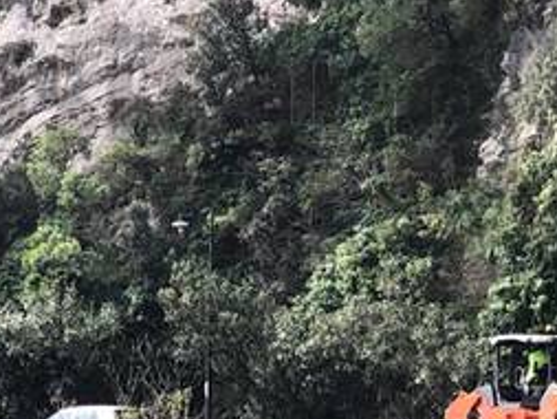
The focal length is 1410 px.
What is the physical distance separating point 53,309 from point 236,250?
497 cm

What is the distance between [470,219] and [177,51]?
46.4 feet

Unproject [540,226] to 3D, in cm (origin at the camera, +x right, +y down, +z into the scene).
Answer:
(533, 33, 2866)

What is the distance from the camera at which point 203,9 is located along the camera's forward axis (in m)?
42.1

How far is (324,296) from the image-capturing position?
32.8m

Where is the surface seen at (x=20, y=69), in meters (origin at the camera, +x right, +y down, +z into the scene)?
(-8.53, -4.63, 46.41)

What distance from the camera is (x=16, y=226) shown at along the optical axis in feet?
133

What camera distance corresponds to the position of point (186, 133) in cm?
4004

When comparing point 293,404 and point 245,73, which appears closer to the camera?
point 293,404

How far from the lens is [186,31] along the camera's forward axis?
4335 cm

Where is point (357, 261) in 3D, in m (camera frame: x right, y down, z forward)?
(1.85, 1.20, 32.86)

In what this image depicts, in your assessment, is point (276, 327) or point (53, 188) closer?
point (276, 327)

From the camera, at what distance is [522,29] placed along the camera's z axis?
3439cm

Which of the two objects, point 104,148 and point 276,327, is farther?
point 104,148

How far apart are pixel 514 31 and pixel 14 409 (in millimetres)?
15557

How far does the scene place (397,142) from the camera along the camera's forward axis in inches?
1395

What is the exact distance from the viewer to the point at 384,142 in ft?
120

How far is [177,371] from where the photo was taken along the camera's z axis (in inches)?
1328

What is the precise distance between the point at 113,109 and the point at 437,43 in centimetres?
1161

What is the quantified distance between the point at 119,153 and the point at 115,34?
6.89 metres

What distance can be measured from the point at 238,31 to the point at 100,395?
11.1m
